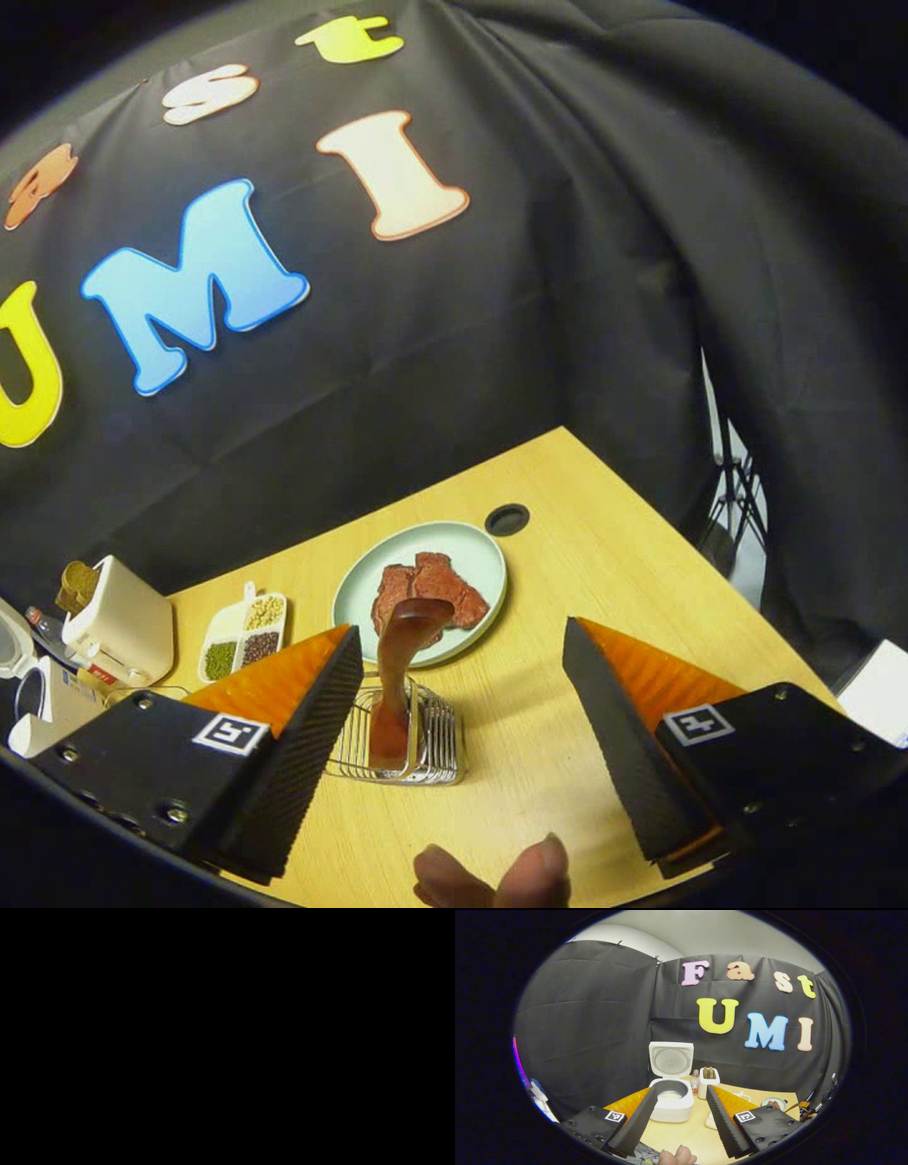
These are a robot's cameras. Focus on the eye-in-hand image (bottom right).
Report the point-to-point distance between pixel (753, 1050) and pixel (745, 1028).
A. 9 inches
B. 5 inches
A. 9 inches
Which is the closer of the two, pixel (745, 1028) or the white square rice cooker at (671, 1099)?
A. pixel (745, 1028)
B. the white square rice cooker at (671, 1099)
B. the white square rice cooker at (671, 1099)
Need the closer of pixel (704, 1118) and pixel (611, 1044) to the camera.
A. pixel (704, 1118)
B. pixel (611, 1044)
A. pixel (704, 1118)
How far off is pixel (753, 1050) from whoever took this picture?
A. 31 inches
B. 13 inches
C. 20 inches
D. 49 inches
A. 31 inches
